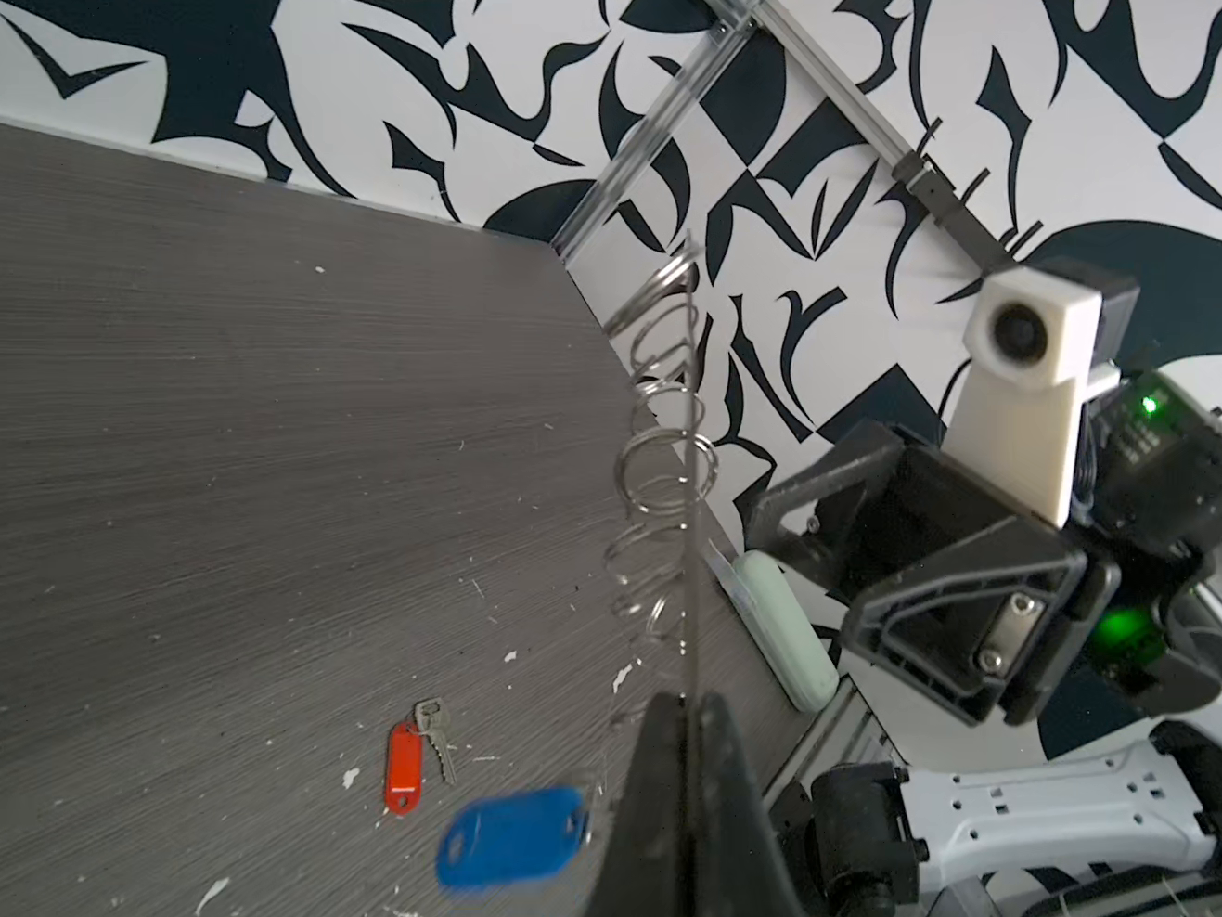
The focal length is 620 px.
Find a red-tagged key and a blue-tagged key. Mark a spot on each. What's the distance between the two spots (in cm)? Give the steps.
Red-tagged key: at (404, 741), depth ≈ 39.9 cm
Blue-tagged key: at (515, 837), depth ≈ 41.1 cm
Gap in the image plane ≈ 9.5 cm
Depth gap = 41.1 − 39.9 = 1.2 cm
Straight-line distance = √(gap in the image plane² + depth gap²) = √(9.5² + 1.2²) = 9.6 cm
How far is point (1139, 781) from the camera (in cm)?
42.5
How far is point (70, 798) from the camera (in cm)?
28.9
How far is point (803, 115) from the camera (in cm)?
82.7
